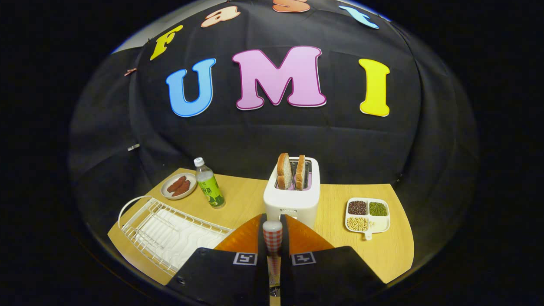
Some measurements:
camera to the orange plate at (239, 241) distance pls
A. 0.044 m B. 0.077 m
B. 0.077 m
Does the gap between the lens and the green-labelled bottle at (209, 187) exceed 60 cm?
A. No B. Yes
A. No
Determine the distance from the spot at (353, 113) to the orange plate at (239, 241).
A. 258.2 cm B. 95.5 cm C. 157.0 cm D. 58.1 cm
D. 58.1 cm
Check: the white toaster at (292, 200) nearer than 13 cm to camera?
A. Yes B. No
B. No
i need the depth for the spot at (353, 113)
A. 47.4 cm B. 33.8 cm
A. 47.4 cm
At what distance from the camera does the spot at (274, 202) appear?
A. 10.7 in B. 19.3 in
A. 10.7 in
